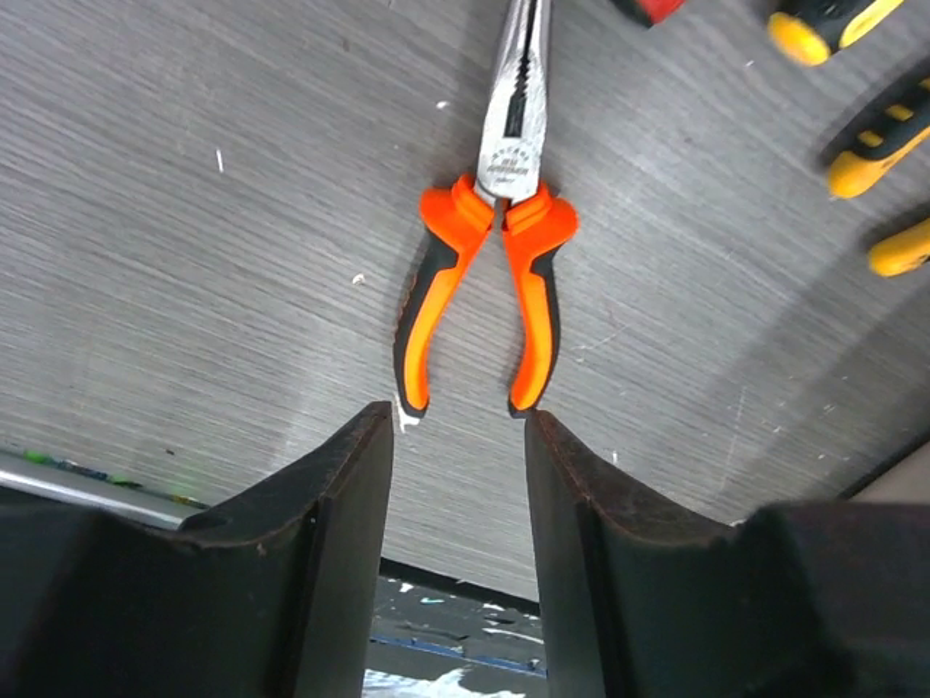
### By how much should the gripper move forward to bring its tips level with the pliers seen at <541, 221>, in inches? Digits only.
2.1

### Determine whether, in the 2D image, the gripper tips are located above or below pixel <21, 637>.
Above.

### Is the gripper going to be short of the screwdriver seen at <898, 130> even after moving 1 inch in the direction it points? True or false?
True.

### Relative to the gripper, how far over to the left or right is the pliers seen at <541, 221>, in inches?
right: 0.9

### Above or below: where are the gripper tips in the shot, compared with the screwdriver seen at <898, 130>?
Below.

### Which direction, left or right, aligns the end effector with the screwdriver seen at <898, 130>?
right

